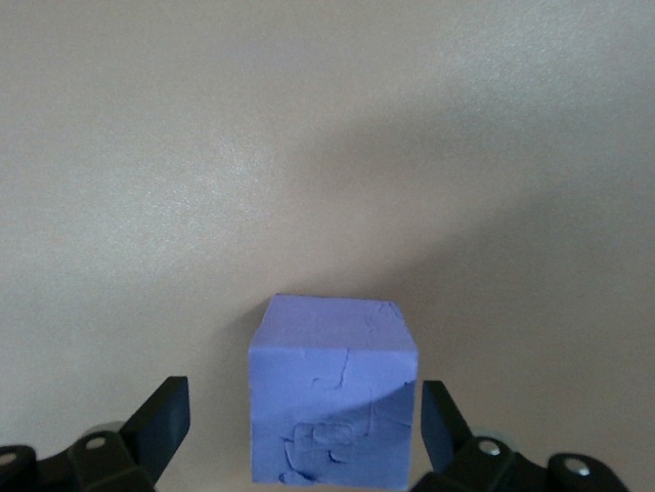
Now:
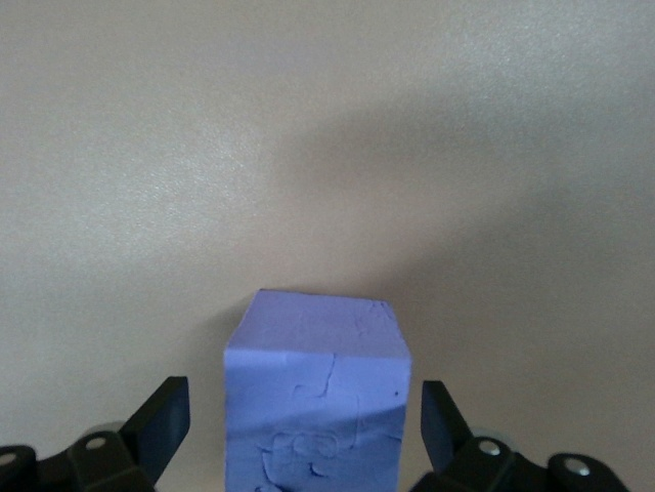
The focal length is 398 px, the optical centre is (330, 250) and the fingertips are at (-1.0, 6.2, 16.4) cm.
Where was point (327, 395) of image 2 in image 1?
[342, 387]
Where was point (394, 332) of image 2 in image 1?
[402, 329]
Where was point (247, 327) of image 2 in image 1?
[267, 328]
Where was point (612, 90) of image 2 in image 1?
[596, 99]
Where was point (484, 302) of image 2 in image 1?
[485, 300]
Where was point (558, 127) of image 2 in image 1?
[547, 134]
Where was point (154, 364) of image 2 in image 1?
[179, 366]
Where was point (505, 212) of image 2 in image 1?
[501, 215]
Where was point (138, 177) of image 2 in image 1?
[162, 194]
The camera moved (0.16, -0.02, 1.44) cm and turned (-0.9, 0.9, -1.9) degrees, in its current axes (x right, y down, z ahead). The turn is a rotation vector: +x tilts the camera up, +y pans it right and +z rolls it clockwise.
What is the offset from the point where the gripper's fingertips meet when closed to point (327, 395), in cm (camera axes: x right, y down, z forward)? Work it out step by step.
Same point in image 1: (342, 387)
Lens distortion: small
With the camera's turn undone = (342, 387) rotated by (0.9, -0.9, 1.9) degrees = (331, 380)
Parallax in y = 380 - 395 = -15 px
Pixels from centre = 380 - 250 = 130 px
Depth = (focal length * move down - pixels from centre * move ahead) / parallax = (398 * (-0.02) - 130 * 1.44) / (-15) = (-7.96 - 187.2) / (-15) = -195.16 / (-15) = 13.0 cm
Right of the camera = (x - centre x) * depth / focal length = (327 - 330) * 13.0 / 398 = -0.1 cm
Down from the camera = (y - centre y) * depth / focal length = (395 - 250) * 13.0 / 398 = 4.7 cm
From the fingertips = (right, down, depth) - fingertips = (-0.1, 4.7, 13.0) - (-1.0, 6.2, 16.4) = (0.9, -1.5, -3.4) cm
Between the fingers? maybe
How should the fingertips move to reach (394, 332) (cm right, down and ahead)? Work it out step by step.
Same point in image 1: (402, 329)
Lens distortion: small
With the camera's turn undone = (402, 329) rotated by (0.9, -0.9, 1.9) degrees = (393, 325)
Parallax in y = 325 - 332 = -7 px, too small to triangulate
Estimated depth ~ 15.3 cm
Right of the camera = (x - centre x) * depth / focal length = (394 - 330) * 15.3 / 398 = 2.5 cm
Down from the camera = (y - centre y) * depth / focal length = (332 - 250) * 15.3 / 398 = 3.2 cm
From the fingertips = (right, down, depth) - fingertips = (2.5, 3.2, 15.3) - (-1.0, 6.2, 16.4) = (3.5, -3.0, -1.1) cm
Between the fingers? no
